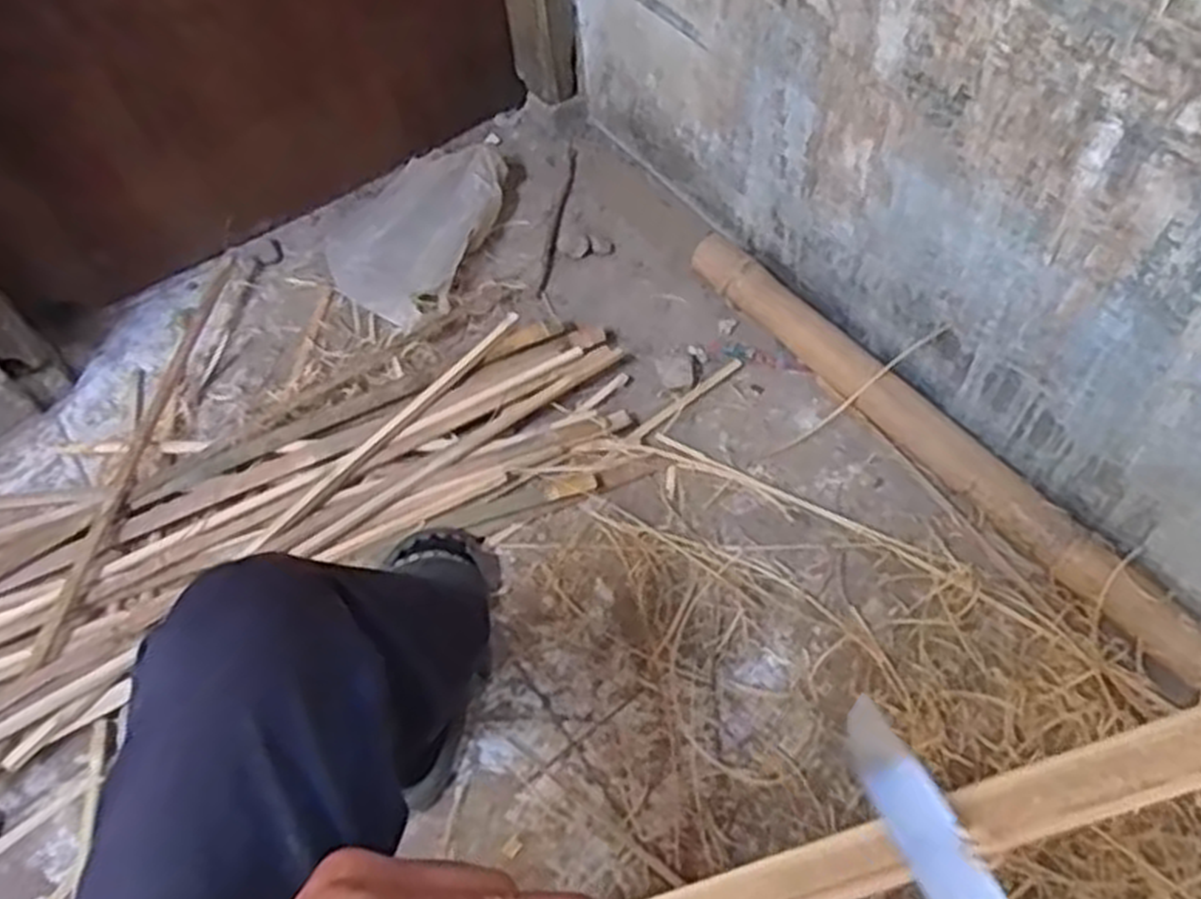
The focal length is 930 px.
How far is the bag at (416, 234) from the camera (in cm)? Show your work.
Edge pixels: (497, 147), (347, 299)
Physical size ~ 32.0 cm
Size in pixels = sqrt((497 - 347)**2 + (299 - 147)**2) = 214 px
Depth = focal length * physical size / size in pixels = 930 * 32.0 / 214 = 139.1 cm
